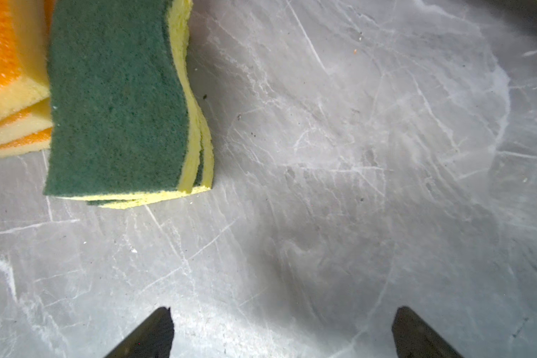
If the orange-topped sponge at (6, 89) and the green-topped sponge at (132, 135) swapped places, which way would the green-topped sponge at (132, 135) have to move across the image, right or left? Left
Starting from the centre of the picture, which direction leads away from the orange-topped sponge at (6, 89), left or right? Right
